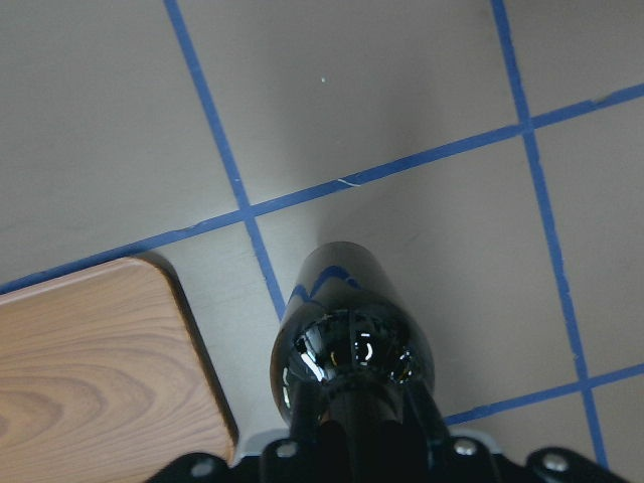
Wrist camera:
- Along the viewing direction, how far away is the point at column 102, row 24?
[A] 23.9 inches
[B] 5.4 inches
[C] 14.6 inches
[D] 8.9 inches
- C
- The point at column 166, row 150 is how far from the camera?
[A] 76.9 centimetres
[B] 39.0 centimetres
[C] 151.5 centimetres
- B
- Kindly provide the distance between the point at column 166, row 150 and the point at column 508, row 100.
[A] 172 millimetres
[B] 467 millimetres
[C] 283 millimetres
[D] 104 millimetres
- C
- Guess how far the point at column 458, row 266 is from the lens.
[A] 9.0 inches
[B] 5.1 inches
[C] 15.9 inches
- C
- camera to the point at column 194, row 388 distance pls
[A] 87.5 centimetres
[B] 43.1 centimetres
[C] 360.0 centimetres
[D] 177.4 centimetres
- B
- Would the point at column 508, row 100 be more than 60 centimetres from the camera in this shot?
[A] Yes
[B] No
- B
